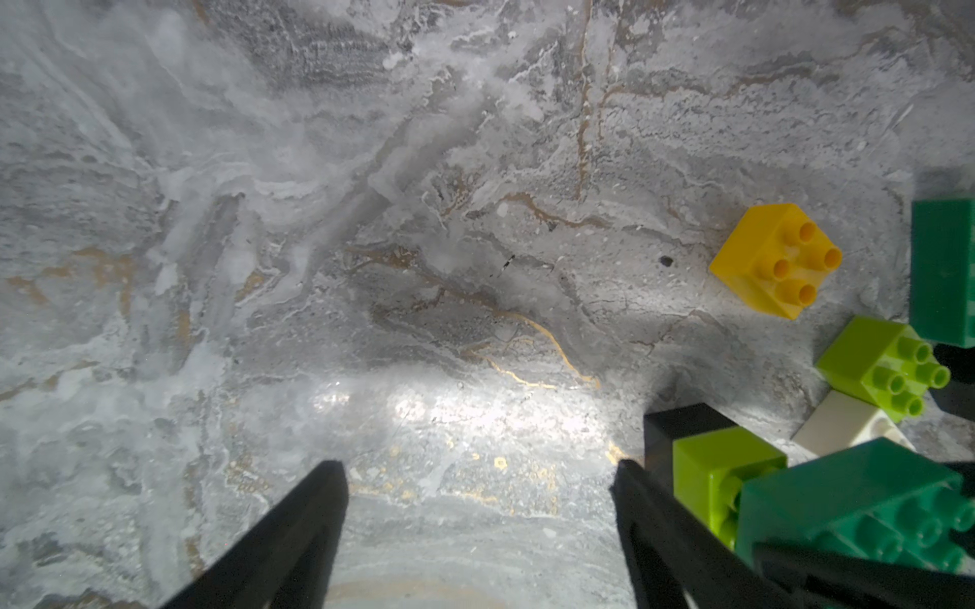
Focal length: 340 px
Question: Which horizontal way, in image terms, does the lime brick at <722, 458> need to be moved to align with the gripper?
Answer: left

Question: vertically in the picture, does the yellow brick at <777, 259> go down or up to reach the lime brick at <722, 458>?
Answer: down

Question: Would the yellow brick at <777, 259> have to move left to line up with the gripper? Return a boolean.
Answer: true

